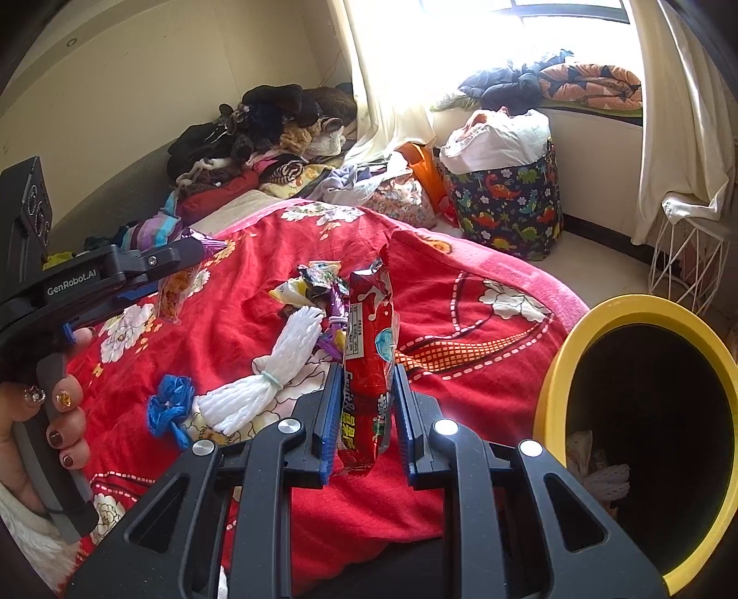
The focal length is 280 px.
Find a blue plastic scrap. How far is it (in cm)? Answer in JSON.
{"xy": [169, 408], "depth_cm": 20.9}
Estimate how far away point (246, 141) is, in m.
1.368
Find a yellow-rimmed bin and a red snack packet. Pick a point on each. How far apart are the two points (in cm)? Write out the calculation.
Yellow-rimmed bin: pixel (558, 369), depth ≈ 15.1 cm
Red snack packet: pixel (369, 360), depth ≈ 11.2 cm
Gap in the image plane ≈ 12.6 cm
Depth gap = 15.1 - 11.2 = 3.9 cm
Total distance = √(gap in the image plane² + depth gap²) = √(12.6² + 3.9²) = 13.2 cm
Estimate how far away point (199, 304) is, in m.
0.408
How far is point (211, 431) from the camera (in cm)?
19.6
